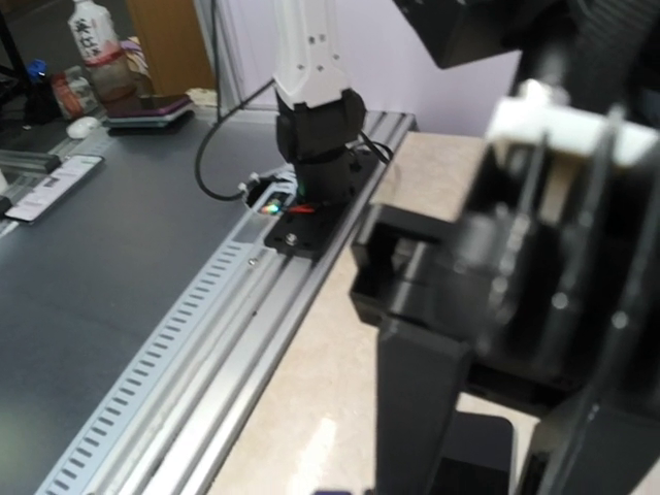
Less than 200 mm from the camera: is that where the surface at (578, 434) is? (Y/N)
Y
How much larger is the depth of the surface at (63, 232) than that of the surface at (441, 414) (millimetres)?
About 537 mm
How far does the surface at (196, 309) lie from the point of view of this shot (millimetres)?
About 507 mm
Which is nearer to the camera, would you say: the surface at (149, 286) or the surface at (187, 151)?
The surface at (149, 286)
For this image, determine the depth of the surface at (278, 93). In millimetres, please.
About 502 mm
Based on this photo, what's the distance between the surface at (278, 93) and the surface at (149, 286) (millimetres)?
About 243 mm
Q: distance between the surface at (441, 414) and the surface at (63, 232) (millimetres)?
About 655 mm
